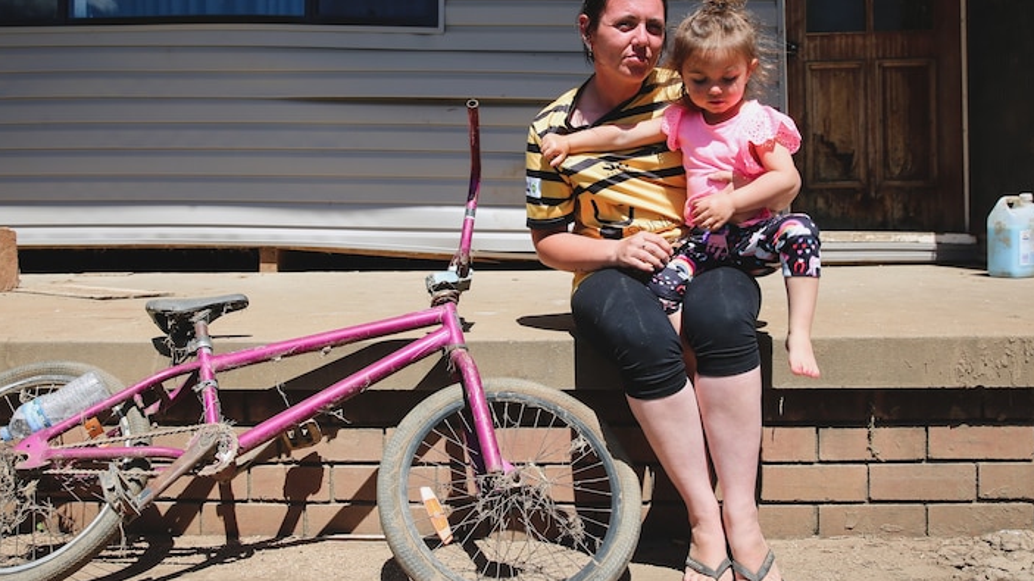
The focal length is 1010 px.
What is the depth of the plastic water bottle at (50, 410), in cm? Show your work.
Edge pixels: (0, 434), (106, 381)
Real span ≈ 31.1 cm
Apparent span = √((106 - 0)² + (434 - 381)²) = 119 px
Depth = focal length × real span / apparent span = 1010 × 31.1 / 119 = 264.0 cm
